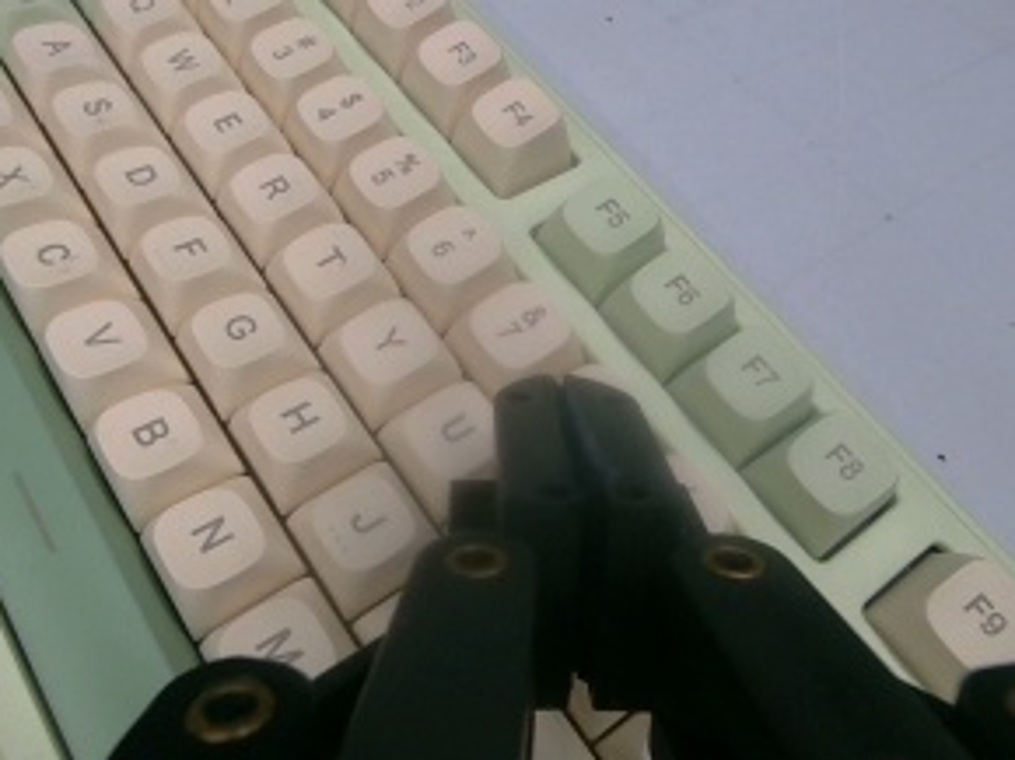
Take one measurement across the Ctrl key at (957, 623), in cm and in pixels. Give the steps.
Actual size ≈ 1.9 cm
Opposite edges: (909, 664), (1011, 579)
Size in the image = √((1011 - 909)² + (664 - 579)²) = 133 px
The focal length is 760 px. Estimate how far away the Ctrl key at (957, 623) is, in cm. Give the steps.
Depth = focal length · actual size / size in the image = 760 · 1.9 / 133 = 10.9 cm
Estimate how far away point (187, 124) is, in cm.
14.0
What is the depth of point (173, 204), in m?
0.13
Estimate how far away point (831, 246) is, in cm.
19.5
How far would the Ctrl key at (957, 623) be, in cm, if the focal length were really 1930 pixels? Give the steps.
Depth = focal length · actual size / size in the image = 1930 · 1.9 / 133 = 27.6 cm
